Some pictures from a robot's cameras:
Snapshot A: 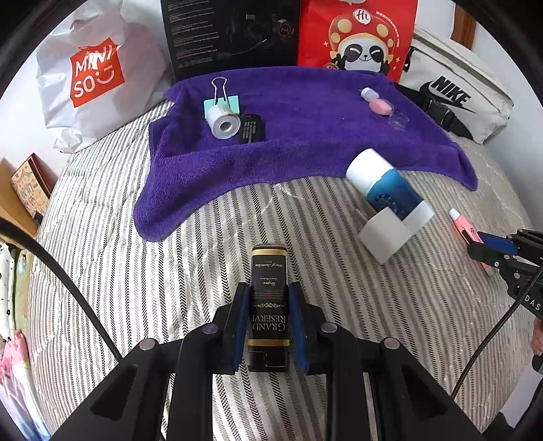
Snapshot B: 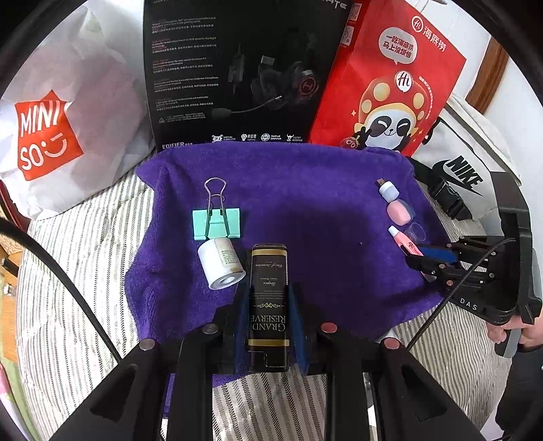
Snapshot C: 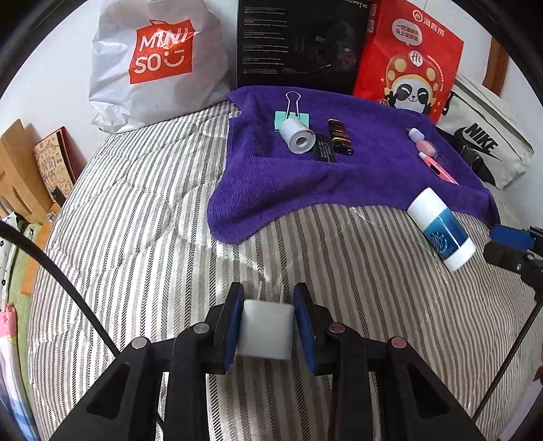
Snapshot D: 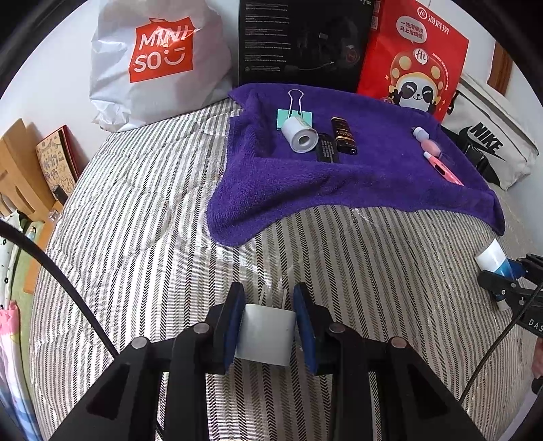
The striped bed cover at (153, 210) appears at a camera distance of 160 millimetres.
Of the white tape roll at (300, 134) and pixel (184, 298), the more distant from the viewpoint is the white tape roll at (300, 134).
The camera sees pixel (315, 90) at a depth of 248 millimetres.
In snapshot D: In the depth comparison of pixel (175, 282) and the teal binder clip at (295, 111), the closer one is pixel (175, 282).
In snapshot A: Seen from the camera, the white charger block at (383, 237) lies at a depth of 124 millimetres.
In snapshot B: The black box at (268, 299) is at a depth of 112 millimetres.
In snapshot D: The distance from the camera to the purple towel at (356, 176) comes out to 140 millimetres.
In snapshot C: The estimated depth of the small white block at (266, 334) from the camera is 95 millimetres.
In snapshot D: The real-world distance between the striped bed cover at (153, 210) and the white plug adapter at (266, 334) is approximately 138 millimetres.
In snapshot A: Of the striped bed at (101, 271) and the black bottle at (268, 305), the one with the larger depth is the striped bed.
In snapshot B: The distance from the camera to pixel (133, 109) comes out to 161 millimetres.
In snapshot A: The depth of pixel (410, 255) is 138 millimetres.
